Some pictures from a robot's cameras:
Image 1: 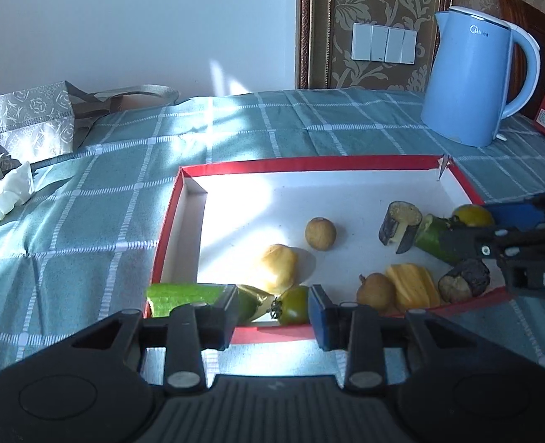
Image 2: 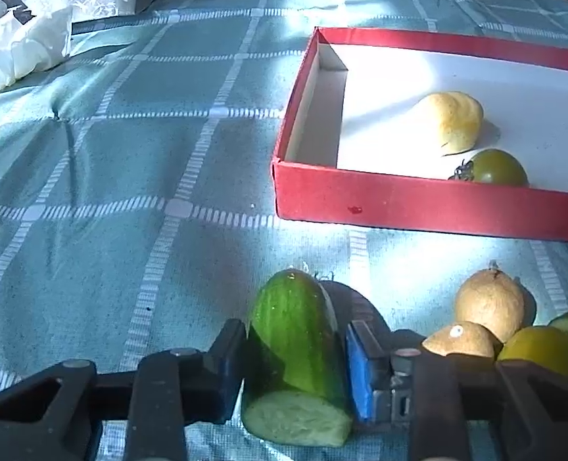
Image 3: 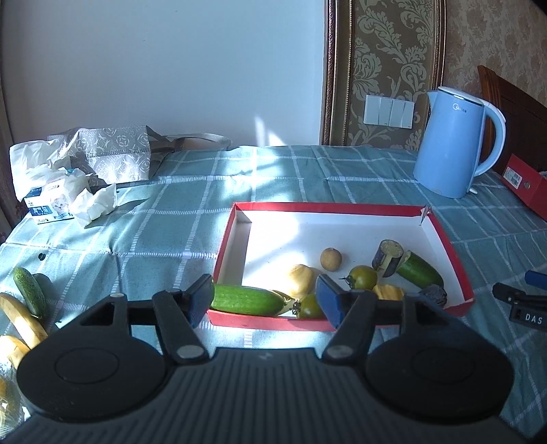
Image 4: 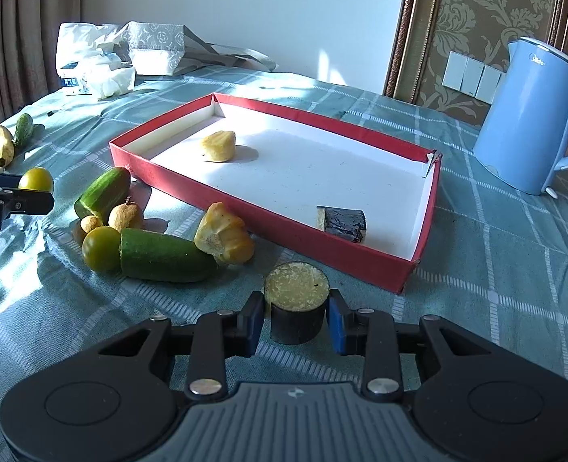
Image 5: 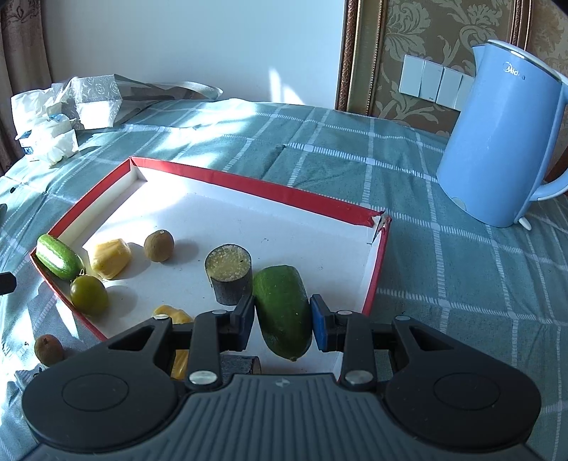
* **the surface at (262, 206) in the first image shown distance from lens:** 31.7cm
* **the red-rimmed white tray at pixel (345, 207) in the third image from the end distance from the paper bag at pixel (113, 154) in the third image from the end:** 47.9cm
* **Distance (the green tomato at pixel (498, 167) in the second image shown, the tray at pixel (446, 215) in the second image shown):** 3.4cm
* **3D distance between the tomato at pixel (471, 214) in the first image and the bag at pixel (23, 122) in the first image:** 58.9cm
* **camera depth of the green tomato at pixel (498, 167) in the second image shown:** 21.3cm
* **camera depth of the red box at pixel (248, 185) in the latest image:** 26.0cm
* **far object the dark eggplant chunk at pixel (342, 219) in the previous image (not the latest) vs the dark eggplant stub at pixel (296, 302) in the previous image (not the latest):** The dark eggplant chunk
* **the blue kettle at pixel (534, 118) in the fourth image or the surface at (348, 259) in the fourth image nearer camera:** The surface at (348, 259) in the fourth image
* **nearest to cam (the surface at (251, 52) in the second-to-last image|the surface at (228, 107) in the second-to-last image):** The surface at (228, 107) in the second-to-last image
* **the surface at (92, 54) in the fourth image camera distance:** 47.3cm
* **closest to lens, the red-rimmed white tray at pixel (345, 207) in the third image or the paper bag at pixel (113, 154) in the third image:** The red-rimmed white tray
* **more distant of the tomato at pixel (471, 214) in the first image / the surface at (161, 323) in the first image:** The tomato at pixel (471, 214) in the first image
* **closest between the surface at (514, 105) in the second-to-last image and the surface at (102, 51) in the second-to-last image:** The surface at (514, 105) in the second-to-last image
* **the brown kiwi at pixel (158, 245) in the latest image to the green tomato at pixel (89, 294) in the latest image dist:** 7.6cm
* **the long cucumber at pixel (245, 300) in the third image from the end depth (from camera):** 24.2cm
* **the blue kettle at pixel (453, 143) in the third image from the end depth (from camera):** 41.4cm
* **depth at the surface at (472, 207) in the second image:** 21.2cm
